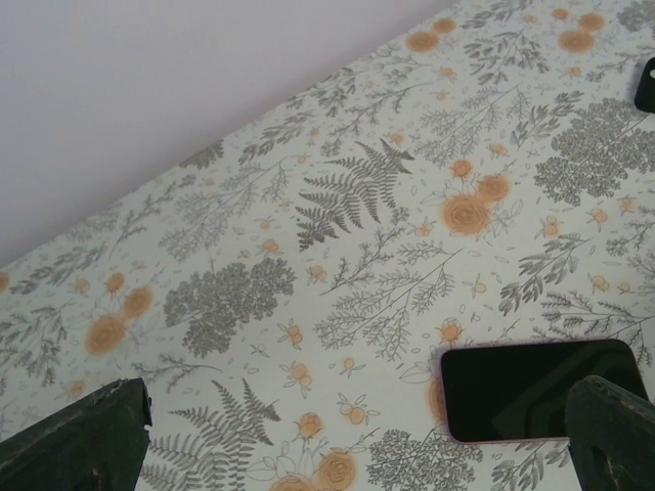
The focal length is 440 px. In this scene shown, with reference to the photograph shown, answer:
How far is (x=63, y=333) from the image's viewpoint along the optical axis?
0.441 metres

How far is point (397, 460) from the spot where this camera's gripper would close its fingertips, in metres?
0.270

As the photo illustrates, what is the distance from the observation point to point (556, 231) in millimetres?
394

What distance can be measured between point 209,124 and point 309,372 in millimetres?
317

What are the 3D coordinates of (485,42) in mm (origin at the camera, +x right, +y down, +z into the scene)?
(195, -250, 534)

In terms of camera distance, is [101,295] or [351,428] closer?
[351,428]

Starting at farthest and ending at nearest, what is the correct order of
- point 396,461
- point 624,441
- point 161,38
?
point 161,38 > point 396,461 > point 624,441

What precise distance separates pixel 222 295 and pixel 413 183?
21.9 cm

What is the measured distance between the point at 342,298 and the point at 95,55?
31.4 centimetres

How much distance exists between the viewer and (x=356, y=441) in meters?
0.341

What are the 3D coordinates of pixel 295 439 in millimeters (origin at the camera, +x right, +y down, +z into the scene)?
(-25, 153, 351)

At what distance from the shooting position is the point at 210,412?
0.375 meters

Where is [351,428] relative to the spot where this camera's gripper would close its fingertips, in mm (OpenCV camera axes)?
(13, 109, 251)

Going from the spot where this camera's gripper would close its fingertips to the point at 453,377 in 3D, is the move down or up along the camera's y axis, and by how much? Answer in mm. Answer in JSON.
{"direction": "down", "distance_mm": 70}

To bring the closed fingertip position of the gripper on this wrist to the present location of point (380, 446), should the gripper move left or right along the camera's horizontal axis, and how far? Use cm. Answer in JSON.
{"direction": "right", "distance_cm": 3.4}

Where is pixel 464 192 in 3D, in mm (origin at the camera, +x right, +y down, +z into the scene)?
(135, -52, 433)

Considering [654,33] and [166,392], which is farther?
[654,33]

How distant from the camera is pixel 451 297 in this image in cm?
38.3

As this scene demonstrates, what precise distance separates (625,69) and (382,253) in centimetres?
34.9

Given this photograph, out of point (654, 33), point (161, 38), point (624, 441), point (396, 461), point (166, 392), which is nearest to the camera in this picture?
point (624, 441)

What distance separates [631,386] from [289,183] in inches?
14.07

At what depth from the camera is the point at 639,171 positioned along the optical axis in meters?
0.407

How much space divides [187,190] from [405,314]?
0.282 m

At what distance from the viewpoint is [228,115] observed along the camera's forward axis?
1.743 feet

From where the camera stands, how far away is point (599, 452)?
3.16 inches

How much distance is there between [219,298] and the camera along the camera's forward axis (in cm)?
42.7

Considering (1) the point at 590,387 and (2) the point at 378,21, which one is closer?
(1) the point at 590,387
